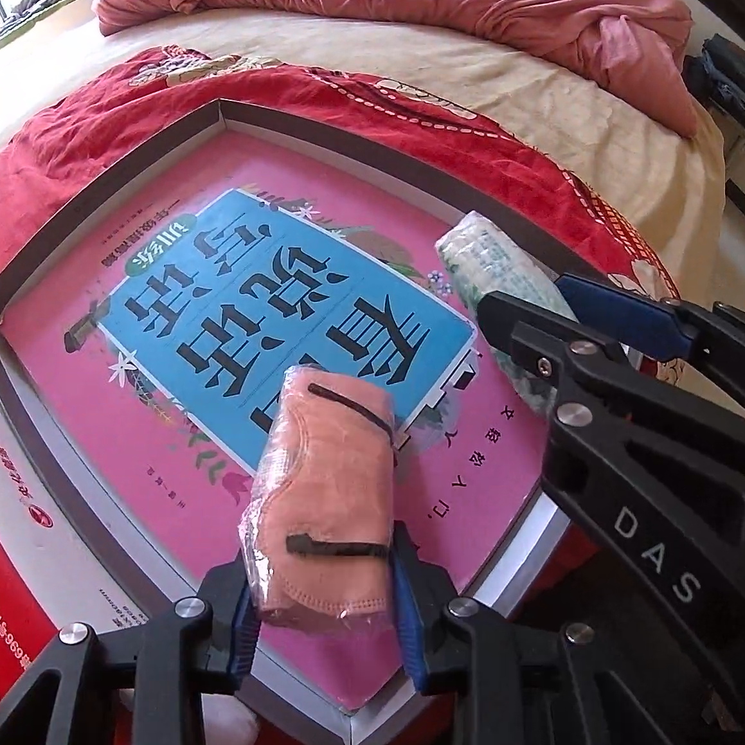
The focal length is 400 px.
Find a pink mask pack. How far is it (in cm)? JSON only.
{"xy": [328, 489], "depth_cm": 9.7}
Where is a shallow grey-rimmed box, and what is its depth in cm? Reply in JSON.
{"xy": [96, 193], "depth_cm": 18.6}
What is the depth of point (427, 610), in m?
0.077
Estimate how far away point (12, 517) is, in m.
0.090
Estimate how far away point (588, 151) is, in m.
0.213
